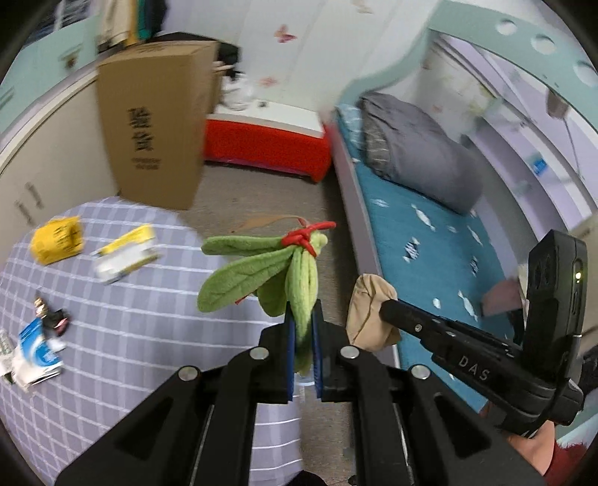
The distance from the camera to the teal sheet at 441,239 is 1019 mm.
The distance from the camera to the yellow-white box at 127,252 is 230 mm.
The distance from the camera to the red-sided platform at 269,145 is 1230 mm.
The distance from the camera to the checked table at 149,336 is 225 mm.
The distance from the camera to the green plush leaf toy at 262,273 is 121 mm.
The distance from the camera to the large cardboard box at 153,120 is 667 mm.
